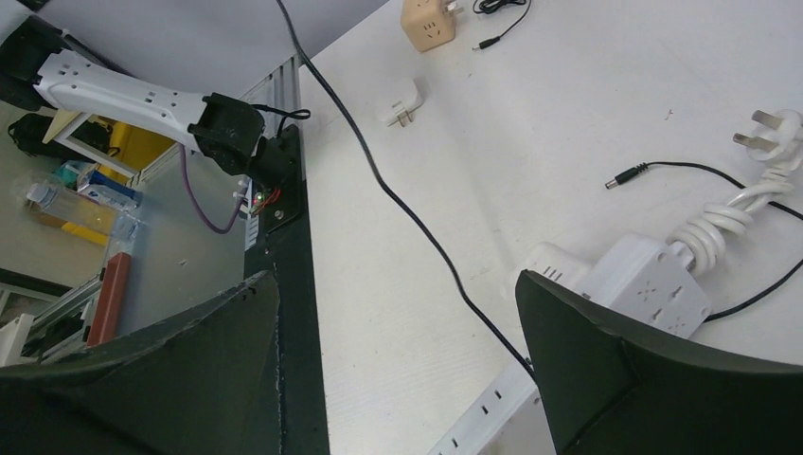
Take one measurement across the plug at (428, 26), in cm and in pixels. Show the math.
Real size ≈ 7.2 cm
Endpoints: (401, 26), (455, 26)
Size in the image = 455 − 401 = 54 px
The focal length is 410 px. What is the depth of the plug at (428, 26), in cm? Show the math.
Distance from the camera = focal length × real size ÷ size in the image = 410 × 7.2 ÷ 54 = 54.7 cm
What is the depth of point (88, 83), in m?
0.494
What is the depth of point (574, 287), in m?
0.267
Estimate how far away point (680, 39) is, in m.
0.382
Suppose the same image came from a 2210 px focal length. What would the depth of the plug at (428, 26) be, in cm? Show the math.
Distance from the camera = focal length × real size ÷ size in the image = 2210 × 7.2 ÷ 54 = 294.7 cm
